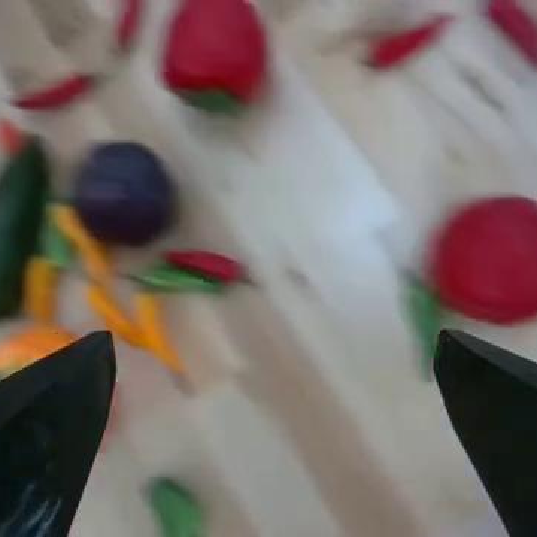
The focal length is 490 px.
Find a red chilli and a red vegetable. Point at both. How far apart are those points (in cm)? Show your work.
Red chilli: pixel (61, 94), depth ≈ 34.3 cm
Red vegetable: pixel (406, 44), depth ≈ 29.5 cm
Offset in the image plane ≈ 22.8 cm
Depth offset = 34.3 − 29.5 = 4.8 cm
Distance = √(offset in the image plane² + depth offset²) = √(22.8² + 4.8²) = 23.3 cm
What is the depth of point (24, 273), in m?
0.317
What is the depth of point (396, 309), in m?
0.285
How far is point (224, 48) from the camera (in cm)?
26.1
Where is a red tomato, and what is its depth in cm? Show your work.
Pixel: (501, 246)
Edge pixels: (494, 323), (508, 197)
Size in the image = √((508 − 494)² + (323 − 197)²) = 127 px
True size ≈ 6.3 cm
Depth = focal length × true size / size in the image = 490 × 6.3 / 127 = 24.3 cm
